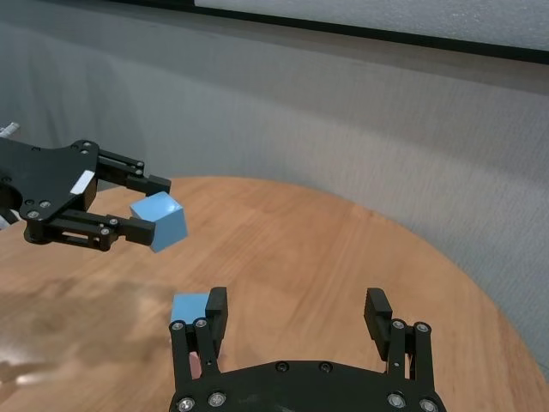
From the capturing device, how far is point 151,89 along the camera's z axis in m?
0.79

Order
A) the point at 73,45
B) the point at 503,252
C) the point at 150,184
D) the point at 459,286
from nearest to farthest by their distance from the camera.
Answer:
the point at 150,184, the point at 459,286, the point at 503,252, the point at 73,45

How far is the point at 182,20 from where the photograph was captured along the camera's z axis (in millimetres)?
646

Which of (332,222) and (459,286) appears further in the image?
(332,222)

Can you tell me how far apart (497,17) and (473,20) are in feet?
0.07

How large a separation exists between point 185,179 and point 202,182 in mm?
29

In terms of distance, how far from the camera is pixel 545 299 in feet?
1.37

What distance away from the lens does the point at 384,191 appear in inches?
19.98

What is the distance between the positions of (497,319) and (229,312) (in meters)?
0.28

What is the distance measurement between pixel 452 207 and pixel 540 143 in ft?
0.40

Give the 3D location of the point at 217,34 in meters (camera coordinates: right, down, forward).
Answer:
(-0.102, -0.311, 0.605)

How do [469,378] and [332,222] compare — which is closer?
[469,378]

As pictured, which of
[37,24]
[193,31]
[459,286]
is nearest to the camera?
[459,286]

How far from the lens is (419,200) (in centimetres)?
47.8

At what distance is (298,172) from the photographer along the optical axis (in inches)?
23.69

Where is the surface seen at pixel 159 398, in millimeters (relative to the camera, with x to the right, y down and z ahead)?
(-86, 144, 253)

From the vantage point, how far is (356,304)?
355 millimetres

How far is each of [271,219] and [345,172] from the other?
0.15 m

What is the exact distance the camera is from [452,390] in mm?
279

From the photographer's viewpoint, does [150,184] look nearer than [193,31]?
Yes

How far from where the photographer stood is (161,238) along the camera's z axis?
25.5 centimetres

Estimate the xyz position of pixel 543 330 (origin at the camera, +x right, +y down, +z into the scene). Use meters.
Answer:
(0.346, 0.158, 0.431)

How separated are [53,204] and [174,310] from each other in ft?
0.36
